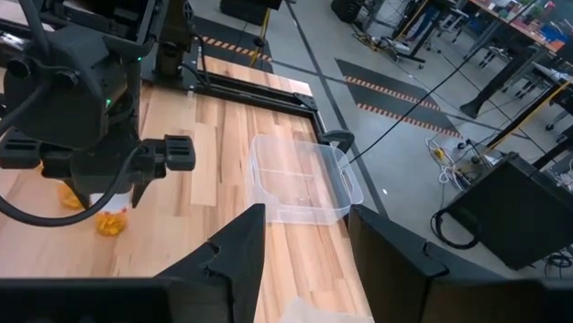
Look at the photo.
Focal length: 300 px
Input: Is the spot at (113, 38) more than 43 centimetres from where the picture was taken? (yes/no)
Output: No.
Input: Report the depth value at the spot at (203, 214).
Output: ~47.4 centimetres.
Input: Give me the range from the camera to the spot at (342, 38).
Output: ~409.5 centimetres.
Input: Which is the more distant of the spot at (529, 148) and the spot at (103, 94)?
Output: The spot at (529, 148).
